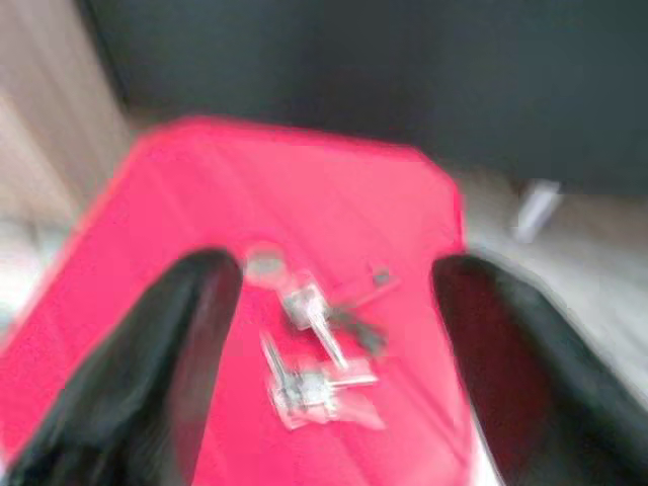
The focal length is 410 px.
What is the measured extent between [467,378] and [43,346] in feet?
0.821

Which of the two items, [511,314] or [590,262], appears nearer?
[511,314]

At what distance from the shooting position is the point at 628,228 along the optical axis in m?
0.891

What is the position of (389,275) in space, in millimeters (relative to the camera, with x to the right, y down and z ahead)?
(44, 26, 278)

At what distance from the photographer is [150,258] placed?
27.8 cm

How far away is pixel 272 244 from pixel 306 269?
0.104 ft

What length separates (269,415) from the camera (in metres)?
0.219

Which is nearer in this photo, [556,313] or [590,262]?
[556,313]

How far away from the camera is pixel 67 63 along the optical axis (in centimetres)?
56.9

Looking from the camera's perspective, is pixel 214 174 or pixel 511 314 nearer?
pixel 511 314

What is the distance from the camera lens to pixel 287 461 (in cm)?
20.8

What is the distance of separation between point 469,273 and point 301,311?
17.5cm

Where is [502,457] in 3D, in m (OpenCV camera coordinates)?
(0.032, 0.040, 0.073)

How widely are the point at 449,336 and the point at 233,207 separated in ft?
0.775

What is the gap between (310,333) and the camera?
0.817 ft

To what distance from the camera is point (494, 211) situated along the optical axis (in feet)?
2.930

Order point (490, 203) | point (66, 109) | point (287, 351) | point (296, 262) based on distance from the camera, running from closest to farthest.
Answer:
point (287, 351)
point (296, 262)
point (66, 109)
point (490, 203)

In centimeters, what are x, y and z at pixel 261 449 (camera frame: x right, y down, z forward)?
(-3.2, 10.9, 21.0)

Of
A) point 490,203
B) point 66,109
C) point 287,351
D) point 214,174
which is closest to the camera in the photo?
point 287,351

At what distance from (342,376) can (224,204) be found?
0.154 m

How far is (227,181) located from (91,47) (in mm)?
454

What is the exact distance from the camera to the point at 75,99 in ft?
1.958

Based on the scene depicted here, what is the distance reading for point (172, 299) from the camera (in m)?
0.070
